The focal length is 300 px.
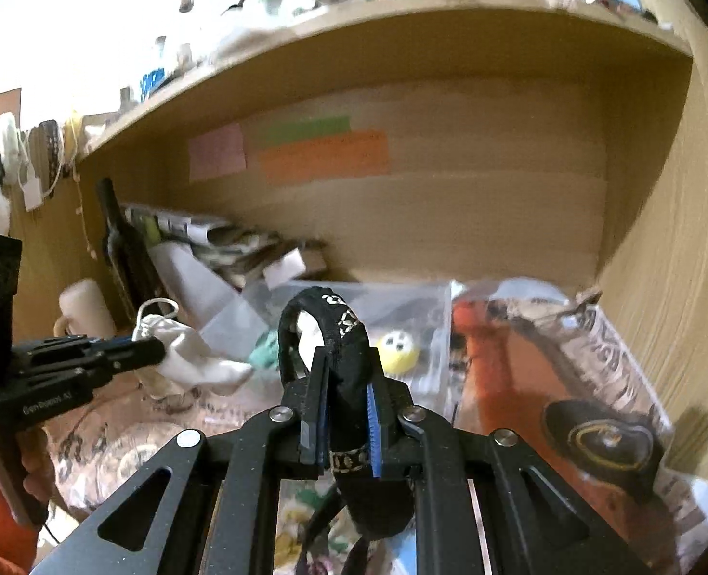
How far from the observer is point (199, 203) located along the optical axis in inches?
20.26

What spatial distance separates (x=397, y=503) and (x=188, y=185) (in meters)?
0.611

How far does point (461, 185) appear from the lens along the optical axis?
360 mm

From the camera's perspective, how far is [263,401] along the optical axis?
267mm

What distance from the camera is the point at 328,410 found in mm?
92

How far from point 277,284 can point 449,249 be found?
9.61 inches

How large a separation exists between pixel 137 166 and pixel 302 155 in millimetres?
348

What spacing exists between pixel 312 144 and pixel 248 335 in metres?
0.292

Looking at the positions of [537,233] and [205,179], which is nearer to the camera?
[537,233]

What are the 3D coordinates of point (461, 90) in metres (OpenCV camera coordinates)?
(0.138, -0.248, 0.299)

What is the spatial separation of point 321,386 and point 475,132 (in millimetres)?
363

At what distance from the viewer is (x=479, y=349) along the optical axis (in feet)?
1.105

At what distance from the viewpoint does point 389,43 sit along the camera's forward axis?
7.12 inches

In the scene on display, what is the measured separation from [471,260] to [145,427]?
1.555 ft

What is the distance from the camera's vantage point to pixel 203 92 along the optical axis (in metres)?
0.219

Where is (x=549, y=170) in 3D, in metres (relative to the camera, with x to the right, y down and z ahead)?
(0.256, -0.152, 0.305)

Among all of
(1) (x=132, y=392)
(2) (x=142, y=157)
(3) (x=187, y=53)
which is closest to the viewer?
(3) (x=187, y=53)

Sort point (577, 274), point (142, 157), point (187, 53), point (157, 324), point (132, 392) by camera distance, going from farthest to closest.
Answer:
point (142, 157)
point (577, 274)
point (132, 392)
point (187, 53)
point (157, 324)

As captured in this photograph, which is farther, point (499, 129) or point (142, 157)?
point (142, 157)

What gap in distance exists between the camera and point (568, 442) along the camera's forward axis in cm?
19.1

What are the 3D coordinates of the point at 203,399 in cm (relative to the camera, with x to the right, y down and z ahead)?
(-17.4, 13.1, 29.7)

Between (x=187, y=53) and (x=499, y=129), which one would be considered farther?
(x=499, y=129)

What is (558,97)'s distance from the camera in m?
0.253
